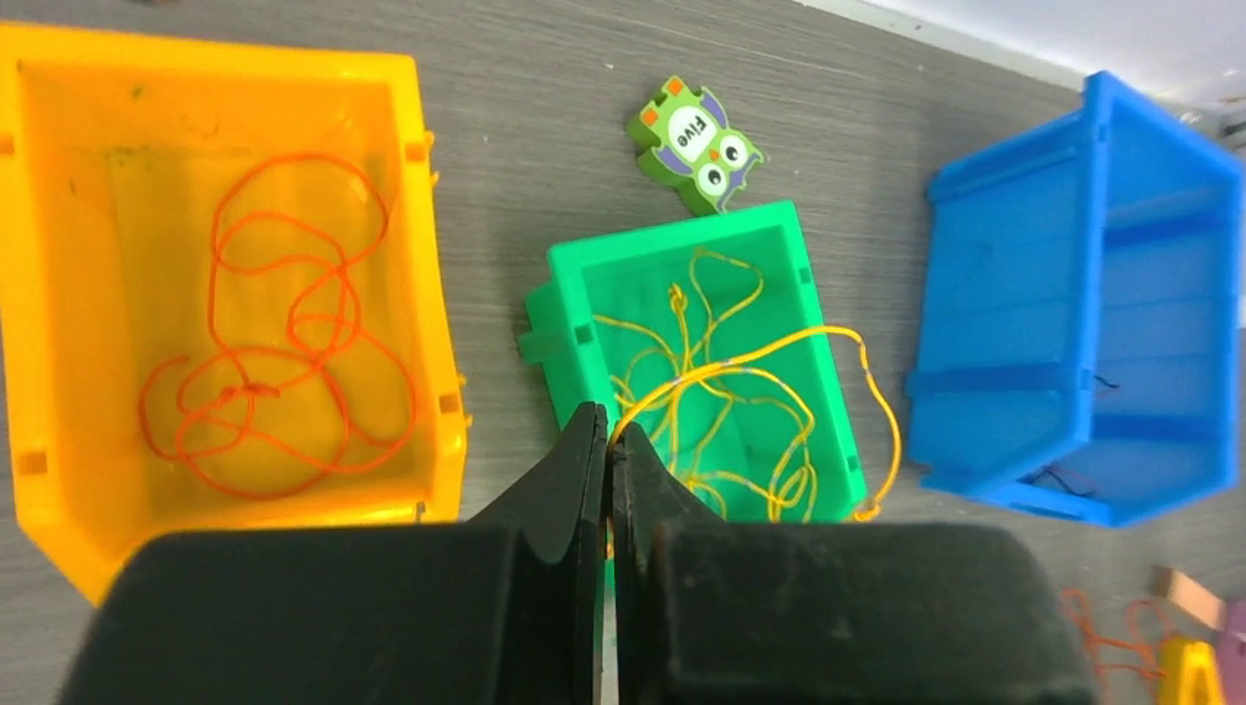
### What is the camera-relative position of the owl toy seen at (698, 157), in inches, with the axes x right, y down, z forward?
(1.6, -4.1, 13.4)

